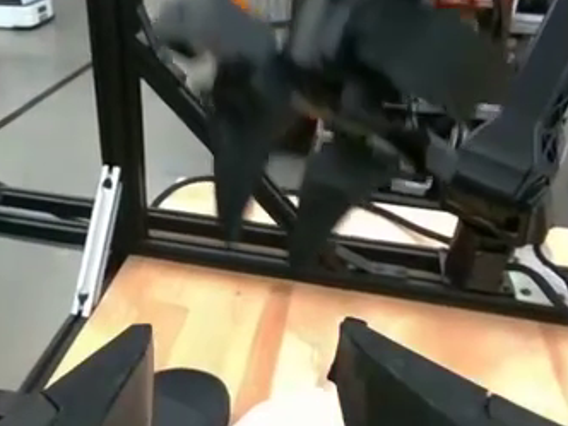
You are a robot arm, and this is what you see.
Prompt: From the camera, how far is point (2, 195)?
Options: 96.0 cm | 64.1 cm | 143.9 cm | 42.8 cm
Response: 64.1 cm

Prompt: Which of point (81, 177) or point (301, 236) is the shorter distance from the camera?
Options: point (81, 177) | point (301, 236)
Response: point (301, 236)

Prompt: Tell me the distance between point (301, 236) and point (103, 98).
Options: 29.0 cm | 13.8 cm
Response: 29.0 cm

